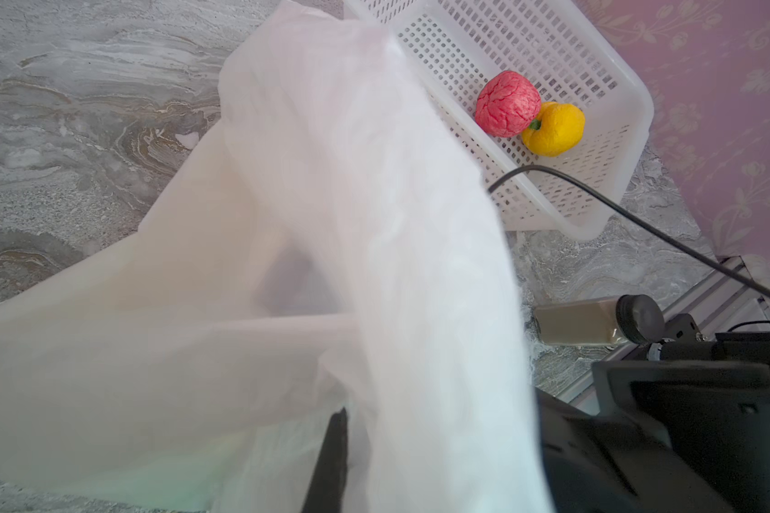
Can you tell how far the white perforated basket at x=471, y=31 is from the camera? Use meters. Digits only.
0.422
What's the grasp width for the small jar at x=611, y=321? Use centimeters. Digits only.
4.4
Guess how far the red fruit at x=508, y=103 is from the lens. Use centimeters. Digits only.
36.5
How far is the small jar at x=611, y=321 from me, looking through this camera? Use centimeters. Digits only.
29.5
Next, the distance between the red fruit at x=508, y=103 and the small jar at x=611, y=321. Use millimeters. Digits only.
247
